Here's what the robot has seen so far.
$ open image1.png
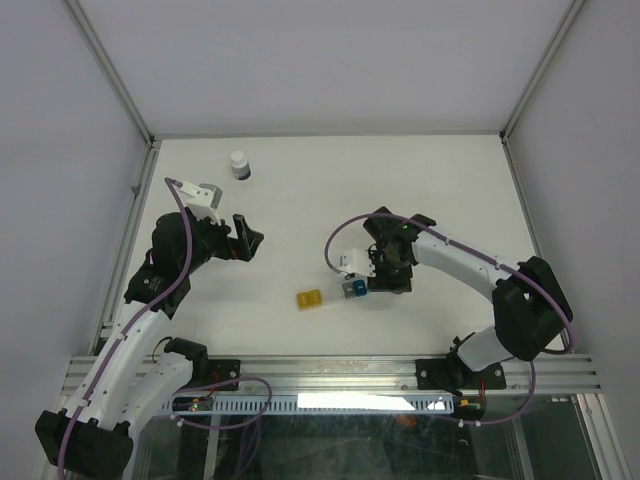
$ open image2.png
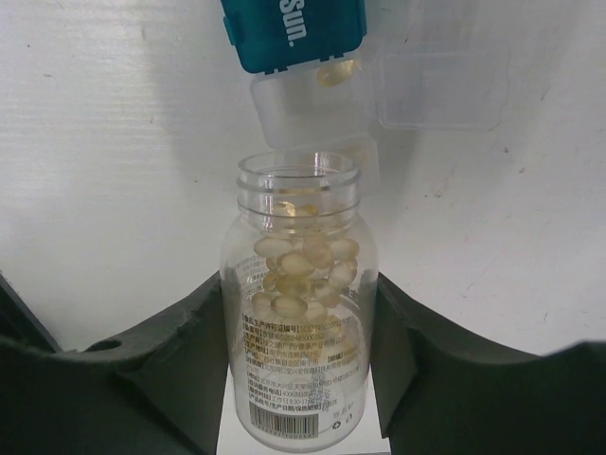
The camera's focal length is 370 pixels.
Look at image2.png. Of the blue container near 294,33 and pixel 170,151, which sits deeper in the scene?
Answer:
pixel 170,151
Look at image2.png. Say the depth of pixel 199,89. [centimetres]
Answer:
about 14.1 centimeters
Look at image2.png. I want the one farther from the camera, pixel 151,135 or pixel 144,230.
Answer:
pixel 144,230
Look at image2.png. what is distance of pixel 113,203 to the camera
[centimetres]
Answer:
about 17.5 centimeters
